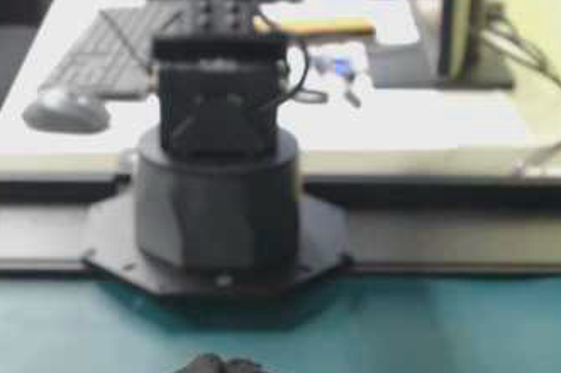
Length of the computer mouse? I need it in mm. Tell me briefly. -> It's about 77 millimeters long.
